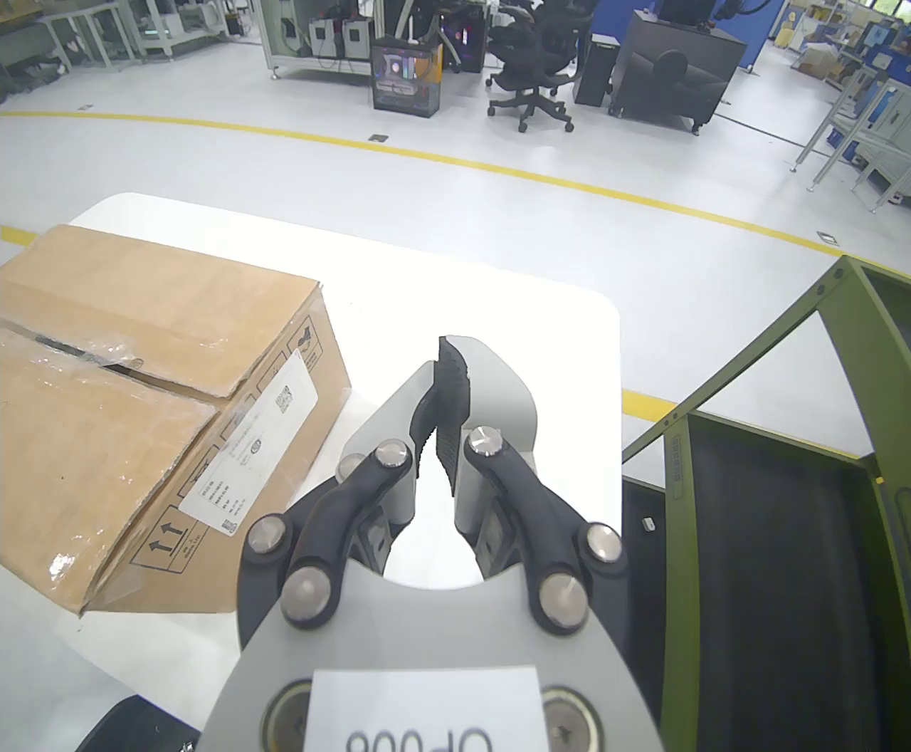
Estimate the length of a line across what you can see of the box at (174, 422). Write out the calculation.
Physical size ≈ 27.4 cm
Edge pixels: (174, 248), (174, 611)
Apparent size = 611 - 248 = 363 px
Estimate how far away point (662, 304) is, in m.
1.472
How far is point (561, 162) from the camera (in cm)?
220.5
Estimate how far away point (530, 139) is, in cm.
237.9
